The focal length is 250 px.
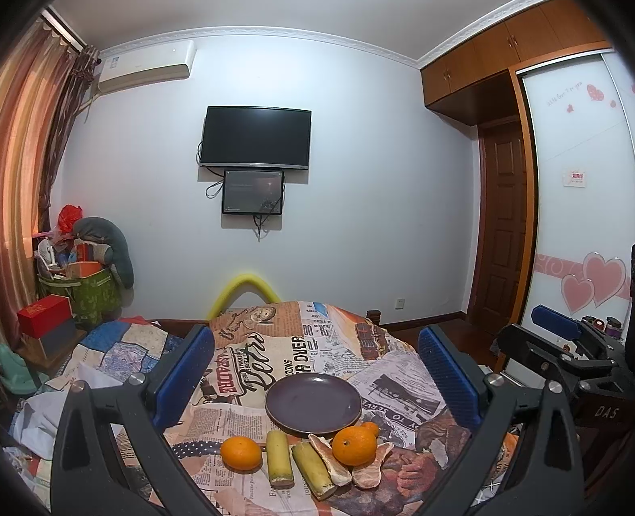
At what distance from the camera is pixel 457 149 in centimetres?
196.8

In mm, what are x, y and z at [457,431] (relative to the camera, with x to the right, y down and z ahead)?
(278, 345, 339)

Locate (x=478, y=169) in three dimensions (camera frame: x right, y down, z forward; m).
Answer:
(1.628, -0.889, 1.990)

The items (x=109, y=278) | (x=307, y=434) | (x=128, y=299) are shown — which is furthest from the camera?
(x=128, y=299)

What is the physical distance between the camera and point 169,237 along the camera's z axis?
4.853ft

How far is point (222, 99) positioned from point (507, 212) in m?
2.507

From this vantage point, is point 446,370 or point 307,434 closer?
point 446,370

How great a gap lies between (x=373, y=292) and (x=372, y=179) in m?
0.895

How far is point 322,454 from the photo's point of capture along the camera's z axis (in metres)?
0.278

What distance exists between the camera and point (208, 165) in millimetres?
1413

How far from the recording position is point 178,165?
1.414m

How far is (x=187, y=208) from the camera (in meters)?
1.484

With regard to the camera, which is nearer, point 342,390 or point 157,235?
point 342,390

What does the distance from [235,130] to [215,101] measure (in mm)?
331

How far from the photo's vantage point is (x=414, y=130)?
5.954ft

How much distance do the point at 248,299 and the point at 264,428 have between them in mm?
1376

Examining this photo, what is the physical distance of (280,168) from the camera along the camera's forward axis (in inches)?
60.81

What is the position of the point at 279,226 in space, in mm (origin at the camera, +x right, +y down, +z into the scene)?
(-263, -217, 1670)

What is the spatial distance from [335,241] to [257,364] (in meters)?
1.293

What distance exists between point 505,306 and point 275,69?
2.747m

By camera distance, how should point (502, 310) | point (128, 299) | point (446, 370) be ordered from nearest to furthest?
point (446, 370), point (128, 299), point (502, 310)

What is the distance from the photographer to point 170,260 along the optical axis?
150.1cm

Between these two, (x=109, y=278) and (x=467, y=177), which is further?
(x=467, y=177)
